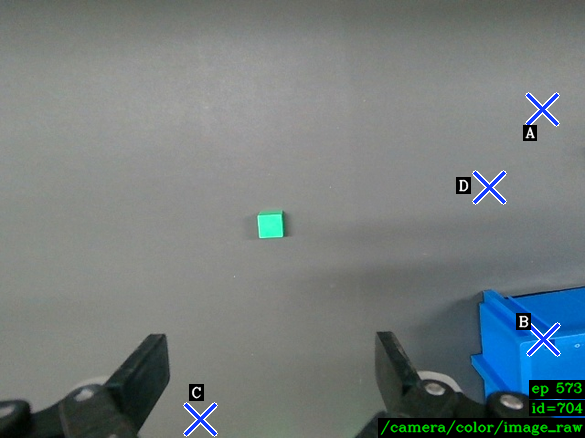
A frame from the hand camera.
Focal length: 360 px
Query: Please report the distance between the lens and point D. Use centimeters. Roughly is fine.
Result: That's 54 cm.
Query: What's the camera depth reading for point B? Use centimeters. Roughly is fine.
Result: I'd estimate 43 cm.
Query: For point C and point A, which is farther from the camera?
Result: Point C is the more distant one.
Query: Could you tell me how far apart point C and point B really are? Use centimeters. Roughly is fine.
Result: Straight line: 56 cm.
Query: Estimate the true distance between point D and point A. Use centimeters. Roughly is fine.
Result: Straight line: 13 cm.
